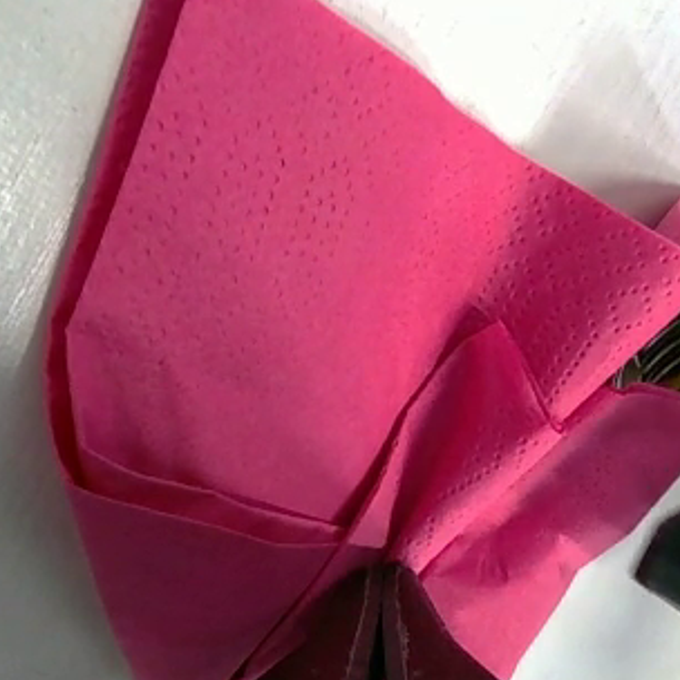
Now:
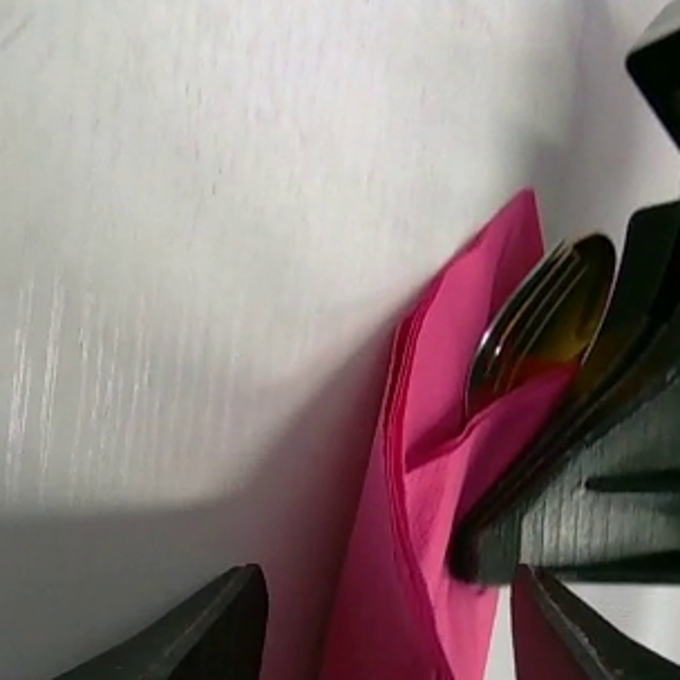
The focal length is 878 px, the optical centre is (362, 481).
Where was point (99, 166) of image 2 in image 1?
out of view
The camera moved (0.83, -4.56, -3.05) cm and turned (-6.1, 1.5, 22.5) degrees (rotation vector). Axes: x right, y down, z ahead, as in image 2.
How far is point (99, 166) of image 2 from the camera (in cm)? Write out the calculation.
Match in image 1: out of view, so can't triangulate
Depth by eye: about 11.7 cm
